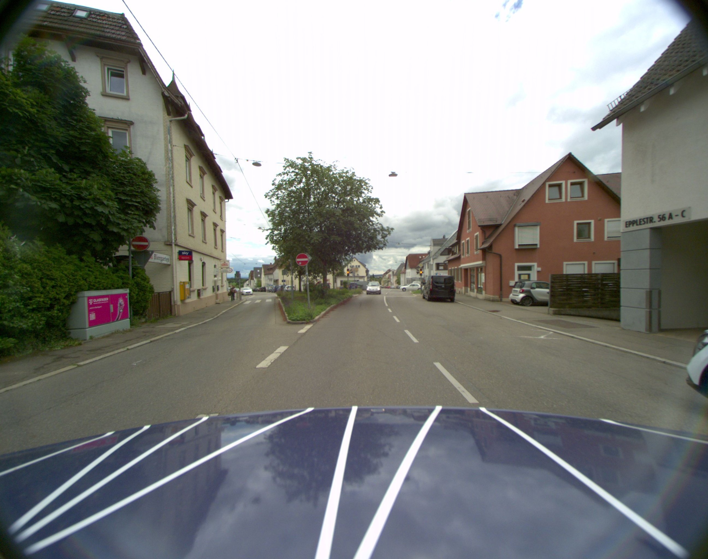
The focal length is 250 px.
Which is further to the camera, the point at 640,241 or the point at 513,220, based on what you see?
the point at 513,220

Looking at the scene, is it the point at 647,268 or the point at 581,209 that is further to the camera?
the point at 581,209

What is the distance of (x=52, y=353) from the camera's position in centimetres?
655

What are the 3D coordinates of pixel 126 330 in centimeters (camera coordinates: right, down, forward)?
(-850, 180, 923)

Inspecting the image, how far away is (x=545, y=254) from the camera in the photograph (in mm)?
16917

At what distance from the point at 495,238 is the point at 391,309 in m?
10.1

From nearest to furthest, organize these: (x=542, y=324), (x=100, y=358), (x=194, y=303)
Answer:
(x=100, y=358)
(x=542, y=324)
(x=194, y=303)

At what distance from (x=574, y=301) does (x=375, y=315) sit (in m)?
8.59

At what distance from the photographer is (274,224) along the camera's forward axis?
1795 cm

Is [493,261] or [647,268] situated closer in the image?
[647,268]

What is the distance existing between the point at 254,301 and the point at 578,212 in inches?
1097

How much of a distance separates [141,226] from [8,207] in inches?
158

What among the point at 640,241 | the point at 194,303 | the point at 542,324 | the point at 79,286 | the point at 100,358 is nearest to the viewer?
the point at 100,358

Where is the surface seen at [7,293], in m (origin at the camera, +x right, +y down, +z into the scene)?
(-8.23, 0.26, 5.89)

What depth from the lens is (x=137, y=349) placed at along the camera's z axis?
7.26 metres

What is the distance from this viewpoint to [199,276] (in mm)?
17617

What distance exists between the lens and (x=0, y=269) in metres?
5.75

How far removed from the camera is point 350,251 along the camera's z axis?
59.4 ft

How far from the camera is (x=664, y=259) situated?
7049 mm

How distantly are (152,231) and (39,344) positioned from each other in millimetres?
7976

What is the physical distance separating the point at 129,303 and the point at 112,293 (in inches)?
36.0

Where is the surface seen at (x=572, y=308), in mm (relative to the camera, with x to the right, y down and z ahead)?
(9414, 1127, 10801)

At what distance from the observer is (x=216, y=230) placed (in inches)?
905
